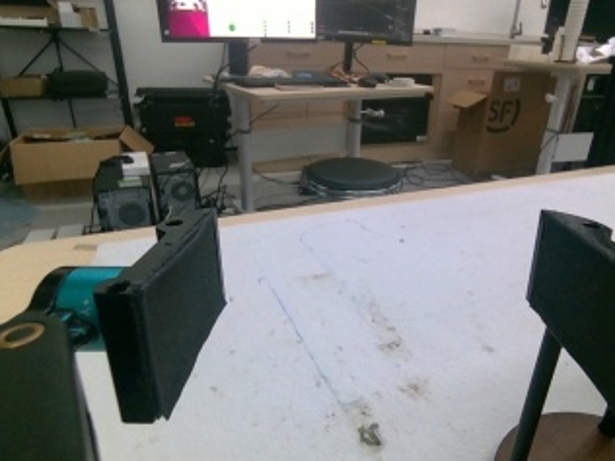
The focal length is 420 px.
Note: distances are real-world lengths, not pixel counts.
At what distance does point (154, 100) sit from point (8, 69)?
957 mm

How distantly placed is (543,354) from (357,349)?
145 mm

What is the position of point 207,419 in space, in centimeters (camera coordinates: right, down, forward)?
(-5.2, 10.0, 22.7)

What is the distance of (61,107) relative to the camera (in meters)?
2.868

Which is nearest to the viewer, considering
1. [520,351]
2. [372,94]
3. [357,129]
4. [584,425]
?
[584,425]

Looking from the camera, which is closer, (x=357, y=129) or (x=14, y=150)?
(x=357, y=129)

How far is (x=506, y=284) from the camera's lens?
0.342 metres

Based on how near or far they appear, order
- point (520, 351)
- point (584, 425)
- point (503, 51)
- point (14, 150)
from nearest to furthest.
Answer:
point (584, 425) → point (520, 351) → point (14, 150) → point (503, 51)

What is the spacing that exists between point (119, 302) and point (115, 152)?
2594 mm

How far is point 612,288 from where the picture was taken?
71 mm

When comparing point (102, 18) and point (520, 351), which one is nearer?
point (520, 351)

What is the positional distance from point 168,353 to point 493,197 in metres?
0.536

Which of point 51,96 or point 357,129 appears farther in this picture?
point 51,96

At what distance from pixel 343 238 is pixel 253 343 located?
173mm

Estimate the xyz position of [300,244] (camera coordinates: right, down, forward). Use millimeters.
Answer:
(-6, 13, 414)

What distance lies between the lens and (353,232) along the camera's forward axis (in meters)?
0.436

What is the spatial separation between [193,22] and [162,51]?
1471 mm

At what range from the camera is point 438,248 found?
0.404 metres

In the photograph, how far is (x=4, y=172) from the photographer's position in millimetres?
2748

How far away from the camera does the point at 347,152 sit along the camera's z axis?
2177mm

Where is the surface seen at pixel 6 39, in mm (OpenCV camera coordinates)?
(-1825, -1164, 2698)

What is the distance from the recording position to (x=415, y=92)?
1702 mm

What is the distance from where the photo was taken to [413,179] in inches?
103.60
